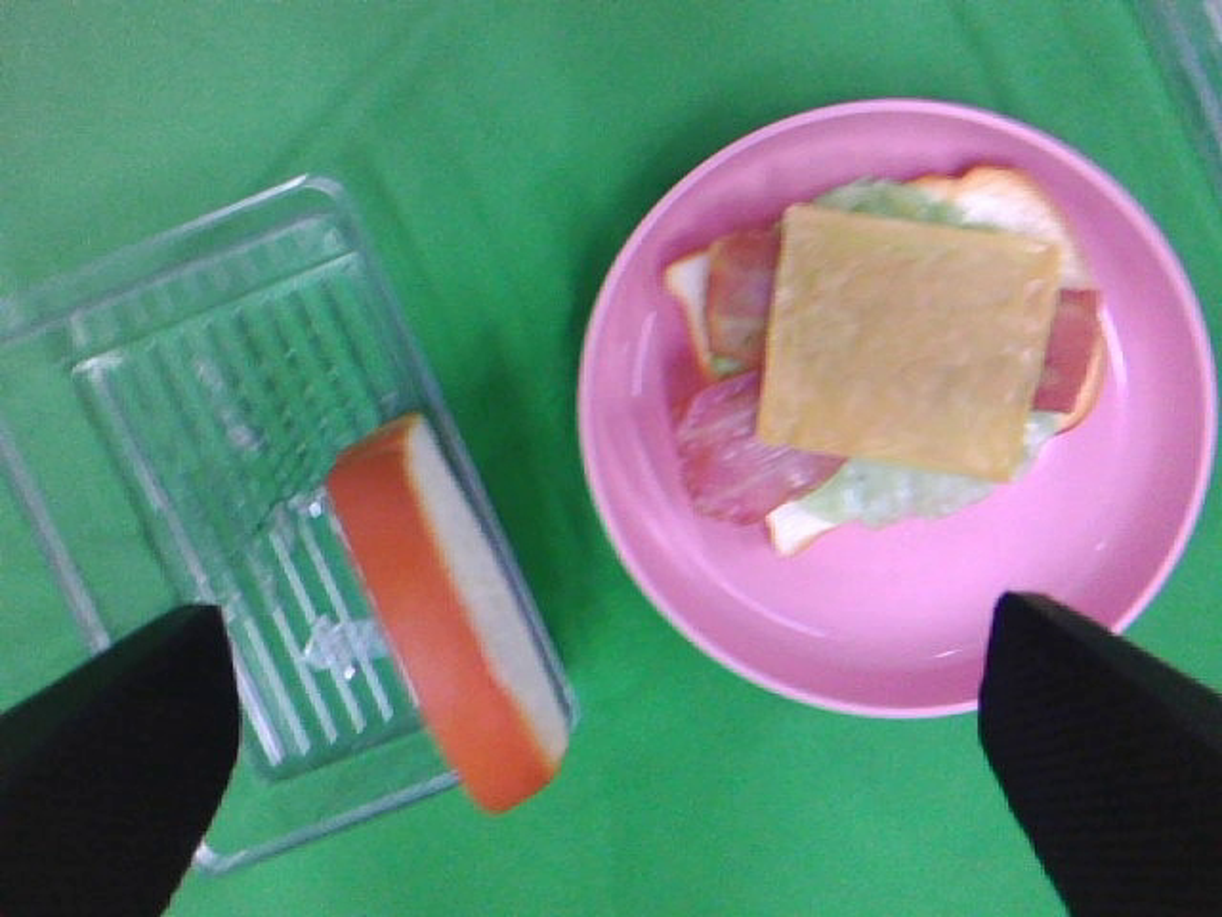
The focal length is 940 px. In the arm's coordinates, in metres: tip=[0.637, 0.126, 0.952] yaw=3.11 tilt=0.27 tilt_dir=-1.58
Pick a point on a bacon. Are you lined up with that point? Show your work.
Bacon: at (736, 476)
Going straight down, the gripper lands at: (599, 459)
Offset right in the picture ≈ 0.045 m
Offset up in the picture ≈ -0.006 m
Picture right, in the arm's axes = (cos(yaw), sin(yaw)) = (cos(3.11), sin(3.11)) = (-1.000, 0.032)
Picture up, in the arm's axes = (-sin(yaw), cos(yaw)) = (-0.032, -1.000)
Move = offset right × picture right + offset up × picture up = 0.045 × (-1.000, 0.032) + (-0.006) × (-0.032, -1.000) = (-0.045, 0.007) m
New position = tip + move = (0.637, 0.126) + (-0.045, 0.007) = (0.592, 0.133) m
Distance to move = √((-0.045)² + 0.007²) = 0.046 m
Lined up (within 0.02 m)? 0.046 ≥ 0.02, so no
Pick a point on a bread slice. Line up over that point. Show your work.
Bread slice: at (468, 654)
Going straight down, the gripper lands at: (599, 459)
Offset right in the picture ≈ -0.029 m
Offset up in the picture ≈ -0.029 m
Picture right, in the arm's axes = (cos(yaw), sin(yaw)) = (cos(3.11), sin(3.11)) = (-1.000, 0.032)
Picture up, in the arm's axes = (-sin(yaw), cos(yaw)) = (-0.032, -1.000)
Move = offset right × picture right + offset up × picture up = -0.029 × (-1.000, 0.032) + (-0.029) × (-0.032, -1.000) = (0.030, 0.028) m
New position = tip + move = (0.637, 0.126) + (0.030, 0.028) = (0.667, 0.154) m
Distance to move = √(0.030² + 0.028²) = 0.041 m
Lined up to begin with (within 0.02 m)? 0.041 ≥ 0.02, so no
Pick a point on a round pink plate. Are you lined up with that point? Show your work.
Round pink plate: at (867, 625)
Going straight down, the gripper lands at: (599, 459)
Offset right in the picture ≈ 0.097 m
Offset up in the picture ≈ -0.061 m
Picture right, in the arm's axes = (cos(yaw), sin(yaw)) = (cos(3.11), sin(3.11)) = (-1.000, 0.032)
Picture up, in the arm's axes = (-sin(yaw), cos(yaw)) = (-0.032, -1.000)
Move = offset right × picture right + offset up × picture up = 0.097 × (-1.000, 0.032) + (-0.061) × (-0.032, -1.000) = (-0.095, 0.064) m
New position = tip + move = (0.637, 0.126) + (-0.095, 0.064) = (0.542, 0.190) m
Distance to move = √((-0.095)² + 0.064²) = 0.115 m
Lined up (within 0.02 m)? 0.115 ≥ 0.02, so no
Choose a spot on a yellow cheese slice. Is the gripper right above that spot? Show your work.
Yellow cheese slice: at (909, 325)
Going straight down, the gripper lands at: (599, 459)
Offset right in the picture ≈ 0.100 m
Offset up in the picture ≈ 0.045 m
Picture right, in the arm's axes = (cos(yaw), sin(yaw)) = (cos(3.11), sin(3.11)) = (-1.000, 0.032)
Picture up, in the arm's axes = (-sin(yaw), cos(yaw)) = (-0.032, -1.000)
Move = offset right × picture right + offset up × picture up = 0.100 × (-1.000, 0.032) + 0.045 × (-0.032, -1.000) = (-0.101, -0.042) m
New position = tip + move = (0.637, 0.126) + (-0.101, -0.042) = (0.536, 0.084) m
Distance to move = √((-0.101)² + (-0.042)²) = 0.109 m
Lined up (within 0.02 m)? 0.109 ≥ 0.02, so no
